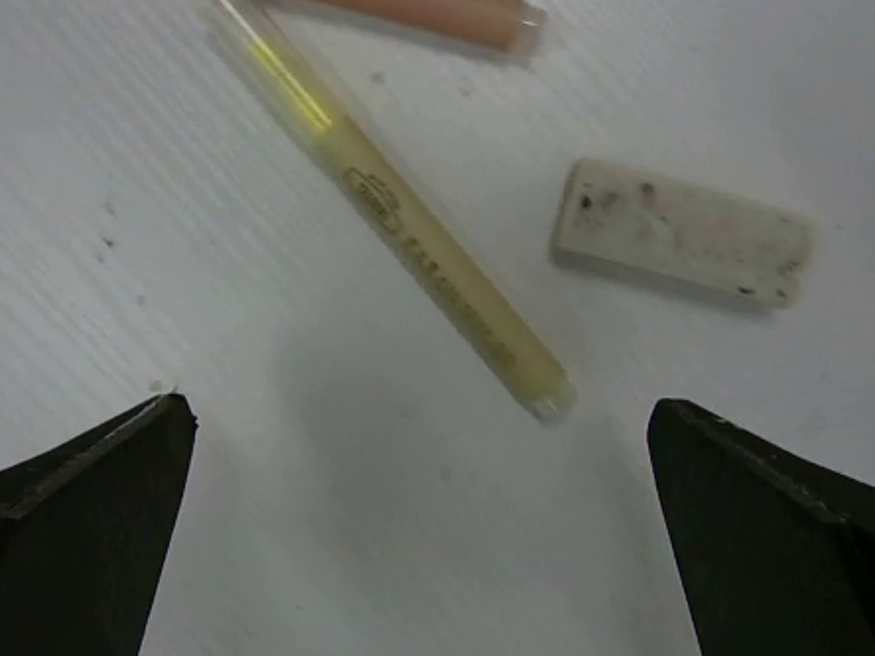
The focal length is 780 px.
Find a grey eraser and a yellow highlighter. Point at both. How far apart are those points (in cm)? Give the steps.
Grey eraser: at (629, 219), depth ~ 16.6 cm
Yellow highlighter: at (253, 42), depth ~ 17.2 cm
Gap across the image ~ 9.1 cm
Depth gap = 17.2 - 16.6 = 0.6 cm
Distance = sqrt(gap across the image**2 + depth gap**2) = sqrt(9.1**2 + 0.6**2) = 9.1 cm
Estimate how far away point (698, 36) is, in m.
0.172
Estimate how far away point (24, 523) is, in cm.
9.0
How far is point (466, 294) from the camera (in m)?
0.171
